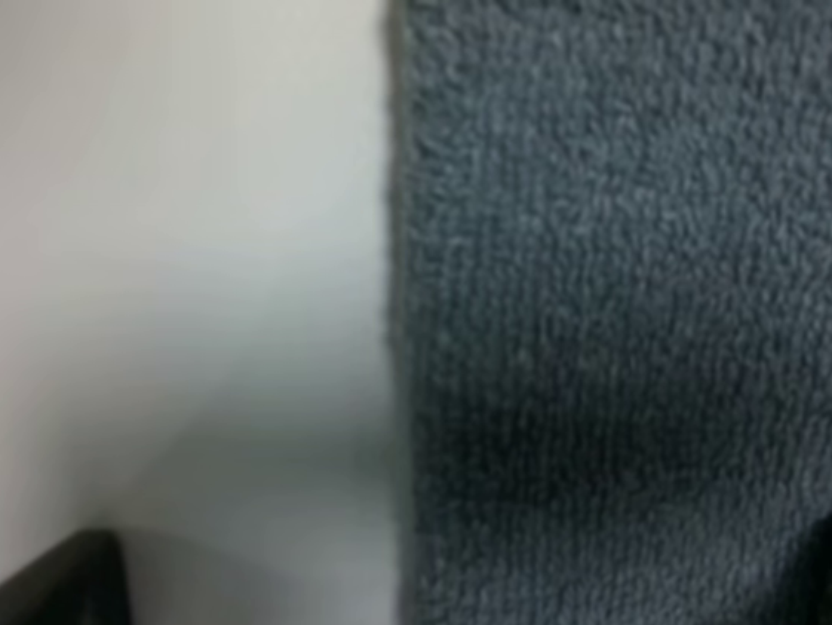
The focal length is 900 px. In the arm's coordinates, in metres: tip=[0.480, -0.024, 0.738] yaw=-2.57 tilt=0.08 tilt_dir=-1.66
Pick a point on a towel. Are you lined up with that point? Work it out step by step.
Towel: at (634, 342)
Going straight down, the gripper lands at: (463, 582)
Offset right in the image ≈ 0.019 m
Offset up in the image ≈ 0.034 m
Image right, in the arm's axes = (cos(yaw), sin(yaw)) = (cos(-2.57), sin(-2.57)) = (-0.841, -0.541)
Image up, in the arm's axes = (-sin(yaw), cos(yaw)) = (0.541, -0.841)
Move = offset right * image right + offset up * image up = 0.019 * (-0.841, -0.541) + 0.034 * (0.541, -0.841) = (0.002, -0.039) m
Goal = tip + move = (0.480, -0.024) + (0.002, -0.039) = (0.482, -0.063) m
Distance to move = sqrt(0.002^2 + (-0.039)^2) = 0.039 m
Lined up (within 0.02 m)? 0.039 >= 0.02, so no
